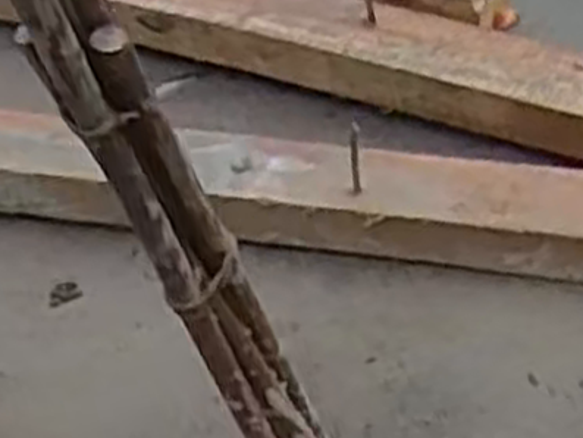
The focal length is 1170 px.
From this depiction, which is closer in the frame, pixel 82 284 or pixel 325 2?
pixel 82 284

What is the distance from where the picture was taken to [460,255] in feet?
2.19

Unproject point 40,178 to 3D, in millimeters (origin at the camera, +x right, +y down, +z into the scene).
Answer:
(-151, -24, 723)

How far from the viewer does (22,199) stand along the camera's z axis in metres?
0.74

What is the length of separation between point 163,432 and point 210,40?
12.14 inches

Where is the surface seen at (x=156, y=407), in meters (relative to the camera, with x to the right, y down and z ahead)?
(-0.074, 0.103, 0.645)

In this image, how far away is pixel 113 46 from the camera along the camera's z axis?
263 millimetres

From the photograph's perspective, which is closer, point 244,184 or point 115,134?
point 115,134

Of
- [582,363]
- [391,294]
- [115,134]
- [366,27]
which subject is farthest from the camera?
[366,27]

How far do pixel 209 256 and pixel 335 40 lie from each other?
0.46 meters

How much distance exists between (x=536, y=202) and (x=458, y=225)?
46 millimetres

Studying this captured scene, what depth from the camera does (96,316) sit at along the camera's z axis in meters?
0.70

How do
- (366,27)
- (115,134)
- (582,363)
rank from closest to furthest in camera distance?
(115,134)
(582,363)
(366,27)

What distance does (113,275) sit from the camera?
28.29 inches

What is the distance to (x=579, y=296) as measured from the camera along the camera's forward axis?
654mm

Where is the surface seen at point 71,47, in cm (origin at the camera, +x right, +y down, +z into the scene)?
(-4.7, -3.7, 25.8)

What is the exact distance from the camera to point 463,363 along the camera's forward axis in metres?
0.63

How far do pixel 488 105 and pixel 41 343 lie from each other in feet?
0.99

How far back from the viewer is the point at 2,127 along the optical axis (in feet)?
2.51

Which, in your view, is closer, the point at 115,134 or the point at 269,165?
the point at 115,134

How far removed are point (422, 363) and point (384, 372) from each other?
0.071 ft

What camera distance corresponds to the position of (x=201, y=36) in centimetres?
82.8

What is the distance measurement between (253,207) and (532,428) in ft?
0.68
